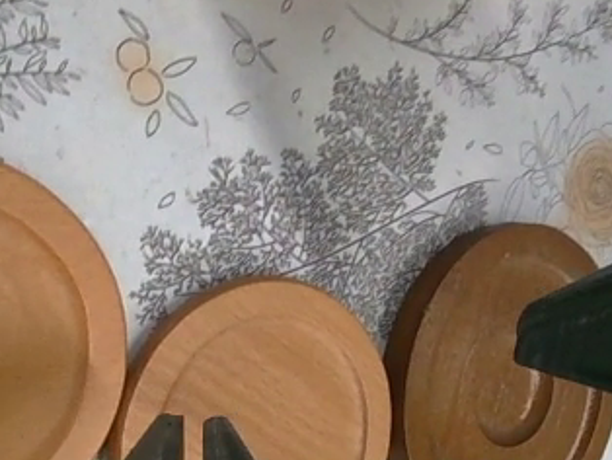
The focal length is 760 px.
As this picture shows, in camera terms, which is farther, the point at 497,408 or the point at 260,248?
the point at 497,408

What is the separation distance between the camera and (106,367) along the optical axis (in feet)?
0.572

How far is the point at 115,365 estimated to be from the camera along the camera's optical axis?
17.6cm

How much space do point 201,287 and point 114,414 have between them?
0.137 ft

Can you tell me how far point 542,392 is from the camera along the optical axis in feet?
0.874

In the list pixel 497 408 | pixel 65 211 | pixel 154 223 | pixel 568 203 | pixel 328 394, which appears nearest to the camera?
pixel 65 211

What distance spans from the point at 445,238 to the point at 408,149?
32mm

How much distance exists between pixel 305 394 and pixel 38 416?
2.99 inches

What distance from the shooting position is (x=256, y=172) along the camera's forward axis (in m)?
0.210

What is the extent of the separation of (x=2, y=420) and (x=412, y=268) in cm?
13.4

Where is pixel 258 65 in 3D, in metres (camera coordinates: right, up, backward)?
(-0.013, 0.044, -0.211)

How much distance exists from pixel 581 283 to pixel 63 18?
0.434 feet

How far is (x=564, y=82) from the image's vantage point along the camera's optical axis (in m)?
0.289

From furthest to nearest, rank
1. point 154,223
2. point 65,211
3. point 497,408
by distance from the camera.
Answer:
point 497,408 > point 154,223 > point 65,211

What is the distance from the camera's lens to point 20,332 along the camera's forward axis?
164 millimetres

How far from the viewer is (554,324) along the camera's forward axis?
0.572 ft

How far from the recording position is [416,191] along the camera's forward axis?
0.245 meters

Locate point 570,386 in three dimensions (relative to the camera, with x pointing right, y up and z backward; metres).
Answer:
(0.092, -0.056, -0.274)

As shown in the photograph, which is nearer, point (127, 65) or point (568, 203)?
point (127, 65)

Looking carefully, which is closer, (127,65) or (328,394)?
(127,65)

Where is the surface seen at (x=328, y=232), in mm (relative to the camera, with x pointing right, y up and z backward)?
(6, -1, -224)

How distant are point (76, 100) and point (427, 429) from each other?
139 mm

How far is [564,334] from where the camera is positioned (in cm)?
17.3
